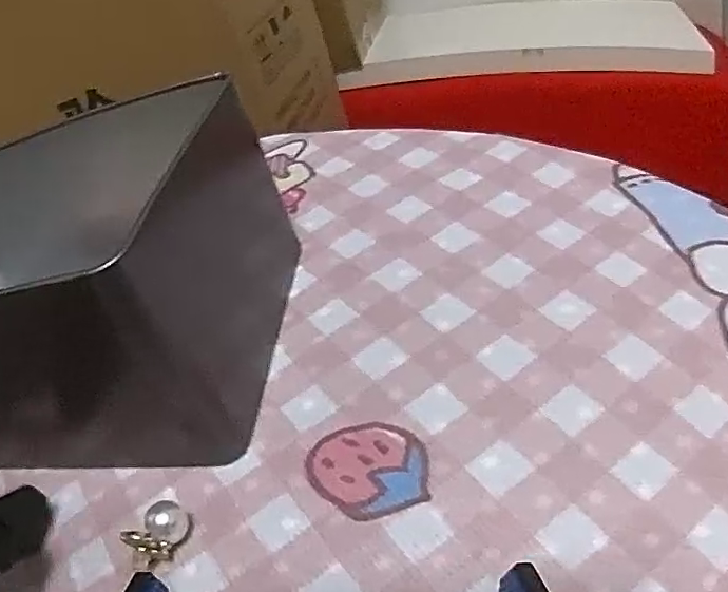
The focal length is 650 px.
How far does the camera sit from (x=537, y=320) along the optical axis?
0.177 metres

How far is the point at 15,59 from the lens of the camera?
2.537ft

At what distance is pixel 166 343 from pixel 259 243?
0.059 metres

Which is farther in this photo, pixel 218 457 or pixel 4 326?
pixel 218 457

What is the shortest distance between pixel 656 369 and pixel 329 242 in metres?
0.117

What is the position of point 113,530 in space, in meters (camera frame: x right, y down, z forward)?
(-0.067, 0.061, 0.157)

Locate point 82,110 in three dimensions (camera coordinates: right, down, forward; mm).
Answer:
(-379, -272, 824)

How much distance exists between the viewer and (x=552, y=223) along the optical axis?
0.679 ft

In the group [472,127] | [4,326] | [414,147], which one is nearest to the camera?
[4,326]

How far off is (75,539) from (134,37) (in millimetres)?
729

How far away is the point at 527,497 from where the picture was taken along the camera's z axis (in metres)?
0.139

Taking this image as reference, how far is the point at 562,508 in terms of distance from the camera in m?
0.134

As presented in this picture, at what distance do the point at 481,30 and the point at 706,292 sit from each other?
45.92 inches

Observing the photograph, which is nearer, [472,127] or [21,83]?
[21,83]

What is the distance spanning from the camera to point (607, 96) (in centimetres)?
105.5

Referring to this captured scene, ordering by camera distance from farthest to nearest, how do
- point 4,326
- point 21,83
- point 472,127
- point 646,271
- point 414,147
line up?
1. point 472,127
2. point 21,83
3. point 414,147
4. point 646,271
5. point 4,326

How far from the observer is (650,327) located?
0.546 feet

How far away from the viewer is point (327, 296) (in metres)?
0.205

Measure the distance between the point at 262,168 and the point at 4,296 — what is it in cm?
9.2

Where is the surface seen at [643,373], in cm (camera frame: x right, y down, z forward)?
(7.2, 1.7, 15.6)

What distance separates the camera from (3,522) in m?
0.141

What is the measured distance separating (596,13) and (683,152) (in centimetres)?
34.1

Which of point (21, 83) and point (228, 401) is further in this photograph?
point (21, 83)
